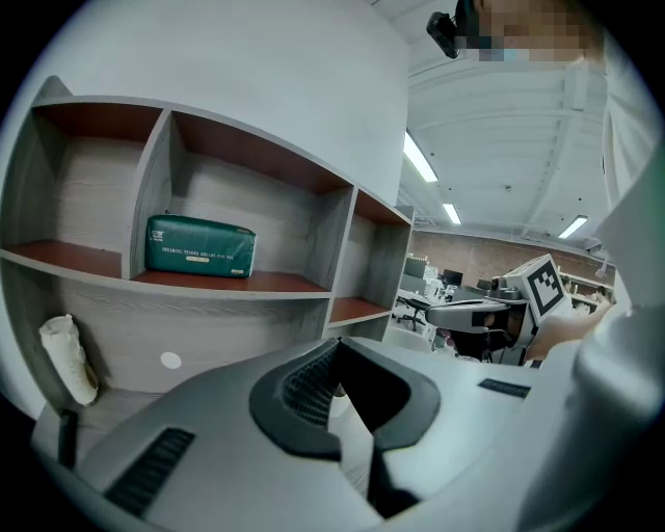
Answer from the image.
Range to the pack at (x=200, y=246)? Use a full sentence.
The distance between the lens and the pack at (x=200, y=246) is 0.181 m.
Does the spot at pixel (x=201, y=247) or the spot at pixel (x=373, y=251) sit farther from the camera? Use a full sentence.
Of the spot at pixel (x=201, y=247) and the spot at pixel (x=373, y=251), the more remote from the camera is the spot at pixel (x=373, y=251).
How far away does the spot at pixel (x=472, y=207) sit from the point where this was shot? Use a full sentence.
The depth at the spot at pixel (x=472, y=207) is 2.795 m.
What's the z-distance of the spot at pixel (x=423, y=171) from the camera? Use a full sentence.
Relative to the camera, the spot at pixel (x=423, y=171) sits at a depth of 2.044 m.
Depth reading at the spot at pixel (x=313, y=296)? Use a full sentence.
The distance between the lens and the spot at pixel (x=313, y=296) is 0.267 m.
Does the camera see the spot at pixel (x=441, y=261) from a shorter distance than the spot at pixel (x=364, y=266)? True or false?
false
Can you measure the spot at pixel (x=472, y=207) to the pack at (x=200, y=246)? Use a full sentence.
Going straight from the spot at pixel (x=472, y=207) to the pack at (x=200, y=246) covers 4.455 m.
